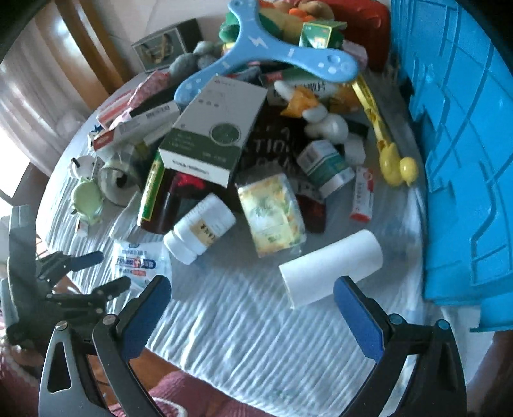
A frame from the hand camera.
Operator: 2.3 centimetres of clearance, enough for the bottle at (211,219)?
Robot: Nope.
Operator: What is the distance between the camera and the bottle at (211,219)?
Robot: Approximately 19.6 centimetres.
